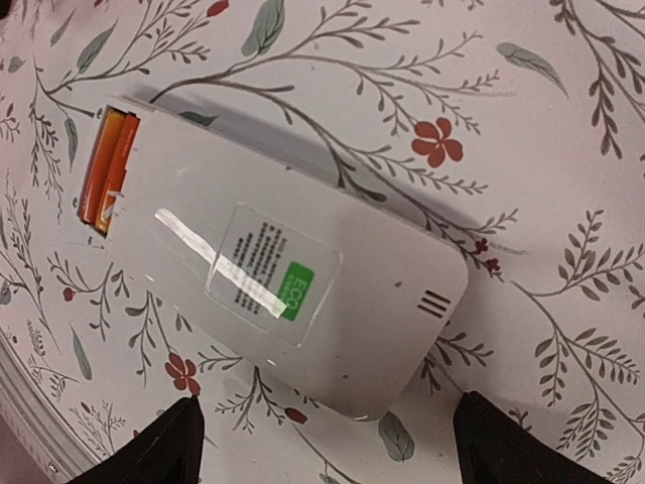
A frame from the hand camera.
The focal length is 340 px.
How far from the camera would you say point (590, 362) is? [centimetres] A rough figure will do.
Approximately 8 cm.

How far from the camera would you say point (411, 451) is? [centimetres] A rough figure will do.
Approximately 10 cm.

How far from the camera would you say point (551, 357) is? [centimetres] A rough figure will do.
Approximately 9 cm.

